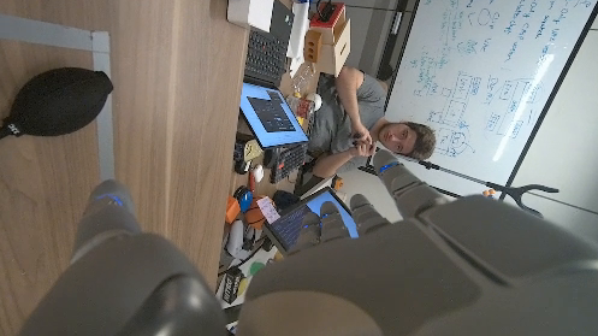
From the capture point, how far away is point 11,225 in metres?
0.245

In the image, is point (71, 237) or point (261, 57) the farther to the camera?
point (261, 57)

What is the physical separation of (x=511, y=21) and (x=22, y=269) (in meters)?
2.063

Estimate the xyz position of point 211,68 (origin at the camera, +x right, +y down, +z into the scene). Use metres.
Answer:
(-0.150, -0.155, 0.437)

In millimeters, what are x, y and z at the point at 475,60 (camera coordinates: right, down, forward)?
(983, -554, 1629)

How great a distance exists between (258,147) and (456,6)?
1515mm

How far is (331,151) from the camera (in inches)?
63.01

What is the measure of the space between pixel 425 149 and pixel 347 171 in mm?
674

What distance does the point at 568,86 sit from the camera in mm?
1627

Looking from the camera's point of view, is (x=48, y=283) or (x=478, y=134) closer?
(x=48, y=283)

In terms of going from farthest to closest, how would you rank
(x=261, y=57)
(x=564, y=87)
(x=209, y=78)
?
1. (x=564, y=87)
2. (x=261, y=57)
3. (x=209, y=78)

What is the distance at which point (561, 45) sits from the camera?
1.487 meters

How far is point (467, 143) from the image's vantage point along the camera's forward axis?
1.733 m

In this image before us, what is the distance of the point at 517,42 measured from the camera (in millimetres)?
1546

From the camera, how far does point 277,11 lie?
76.3 cm

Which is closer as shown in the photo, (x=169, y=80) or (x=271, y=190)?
(x=169, y=80)

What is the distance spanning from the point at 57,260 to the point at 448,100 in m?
1.914

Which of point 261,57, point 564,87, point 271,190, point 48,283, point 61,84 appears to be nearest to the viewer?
point 61,84

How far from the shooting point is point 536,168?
69.33 inches

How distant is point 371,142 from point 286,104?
0.722 metres

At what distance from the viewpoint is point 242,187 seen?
903mm

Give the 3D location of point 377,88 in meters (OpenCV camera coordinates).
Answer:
(0.417, -0.399, 1.520)

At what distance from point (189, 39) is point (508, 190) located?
1.925 m
